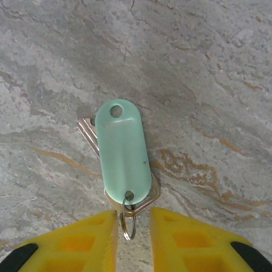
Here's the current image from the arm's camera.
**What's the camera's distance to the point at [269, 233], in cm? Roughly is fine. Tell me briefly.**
The range from the camera to the point at [269, 233] is 9 cm.

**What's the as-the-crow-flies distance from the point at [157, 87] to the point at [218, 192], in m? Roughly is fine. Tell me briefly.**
The distance separating the point at [157, 87] and the point at [218, 192] is roughly 0.06 m.

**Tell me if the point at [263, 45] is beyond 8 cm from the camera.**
Yes.

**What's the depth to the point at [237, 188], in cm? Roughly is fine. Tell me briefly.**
The distance between the lens and the point at [237, 188] is 10 cm.

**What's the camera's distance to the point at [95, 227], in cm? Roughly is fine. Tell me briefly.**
From the viewpoint of this photo, the point at [95, 227] is 7 cm away.

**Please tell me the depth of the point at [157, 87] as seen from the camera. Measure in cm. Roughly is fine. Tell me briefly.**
The distance from the camera to the point at [157, 87] is 10 cm.

